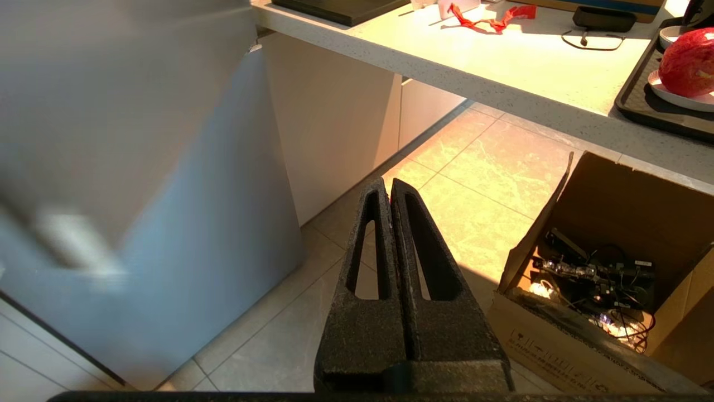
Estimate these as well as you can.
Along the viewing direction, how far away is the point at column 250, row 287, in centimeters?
Its depth is about 107.8 centimeters.
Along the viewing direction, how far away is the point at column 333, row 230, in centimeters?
Its depth is about 134.6 centimeters.
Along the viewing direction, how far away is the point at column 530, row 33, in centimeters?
Its depth is about 61.6 centimeters.
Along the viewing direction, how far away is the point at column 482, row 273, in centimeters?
Its depth is about 120.9 centimeters.
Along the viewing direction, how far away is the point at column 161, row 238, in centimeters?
Its depth is about 77.6 centimeters.
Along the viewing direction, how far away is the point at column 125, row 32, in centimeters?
Its depth is about 56.1 centimeters.
